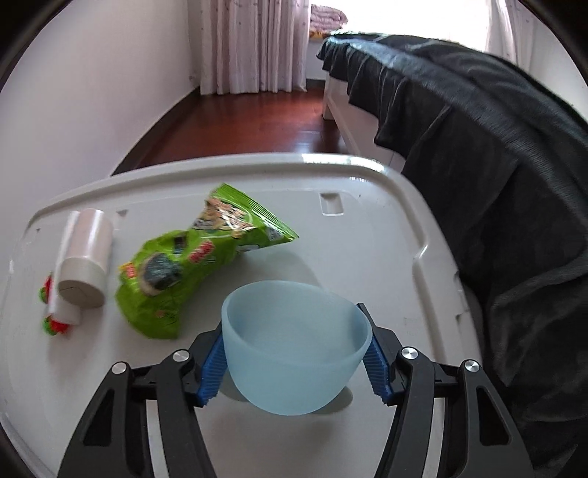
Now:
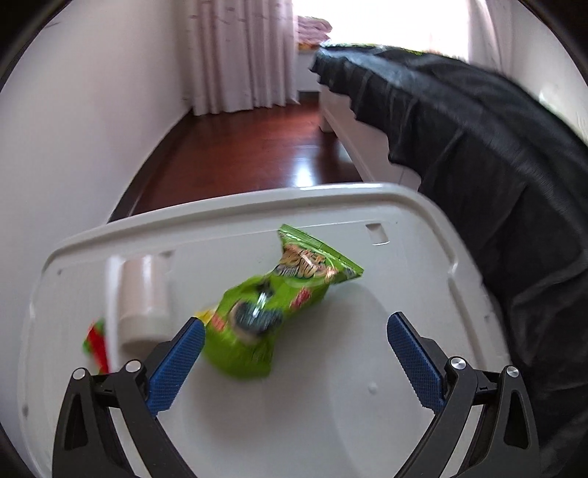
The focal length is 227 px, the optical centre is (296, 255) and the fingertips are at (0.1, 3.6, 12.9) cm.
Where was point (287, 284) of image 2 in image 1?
[200, 238]
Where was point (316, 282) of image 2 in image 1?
[222, 235]
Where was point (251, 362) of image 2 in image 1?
[155, 317]
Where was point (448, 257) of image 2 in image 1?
[418, 241]
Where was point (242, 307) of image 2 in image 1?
[154, 259]
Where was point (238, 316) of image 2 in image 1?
[148, 267]
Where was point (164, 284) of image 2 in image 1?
[109, 238]
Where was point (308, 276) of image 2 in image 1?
[218, 226]
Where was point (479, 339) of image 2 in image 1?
[443, 339]
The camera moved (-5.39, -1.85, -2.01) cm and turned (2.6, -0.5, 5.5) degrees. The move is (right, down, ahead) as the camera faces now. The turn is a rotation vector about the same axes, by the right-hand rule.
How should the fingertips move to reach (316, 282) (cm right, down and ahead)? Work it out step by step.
Match in image 1: (222, 235)
Lens distortion: small
Without the rotation = (222, 235) rotated by (-2.6, 0.5, -5.5) degrees = (223, 252)
Parallax in x = 223 - 316 = -93 px
Pixels from centre = 223 - 296 = -73 px
Depth = (focal length · move right - pixels from centre · move ahead) / parallax = (227 · (-5.39) - (-73) · (-2.01)) / (-93) = (-1223.53 - 146.73) / (-93) = -1370.26 / (-93) = 14.7 cm
Right of the camera = (x - centre x) · depth / focal length = (316 - 296) · 14.7 / 227 = 1.3 cm
Down from the camera = (y - centre y) · depth / focal length = (282 - 255) · 14.7 / 227 = 1.7 cm
From the fingertips = (right, down, depth) - fingertips = (1.3, 1.7, 14.7) - (0.1, 3.6, 12.9) = (1.2, -1.9, 1.8) cm
Between the fingers? no
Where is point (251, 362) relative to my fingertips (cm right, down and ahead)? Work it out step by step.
Match in image 1: (155, 317)
Lens distortion: too large to triangulate
Depth by eye ≈ 13.7 cm
Right of the camera ≈ -3.0 cm
Down from the camera ≈ 7.1 cm
From the fingertips = (right, down, depth) - fingertips = (-3.0, 7.1, 13.7) - (0.1, 3.6, 12.9) = (-3.1, 3.5, 0.8) cm
Between the fingers? no
